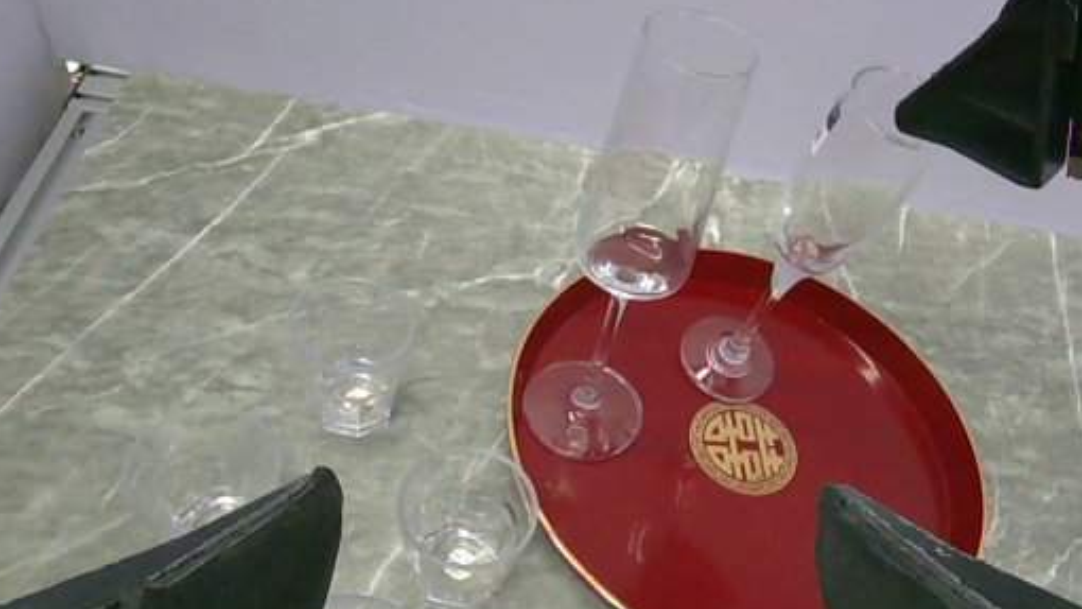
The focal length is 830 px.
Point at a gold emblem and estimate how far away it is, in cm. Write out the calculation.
Position in the image: (741, 442)
Opposite edges: (691, 446), (797, 453)
Size in the image = √((797 - 691)² + (453 - 446)²) = 106 px
Physical size ≈ 7.0 cm
Depth = focal length · physical size / size in the image = 830 · 7.0 / 106 = 54.8 cm
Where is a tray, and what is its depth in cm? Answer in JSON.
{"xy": [692, 527], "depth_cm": 47.8}
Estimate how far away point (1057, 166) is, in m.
0.314
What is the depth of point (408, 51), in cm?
61.2
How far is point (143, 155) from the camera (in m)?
0.558
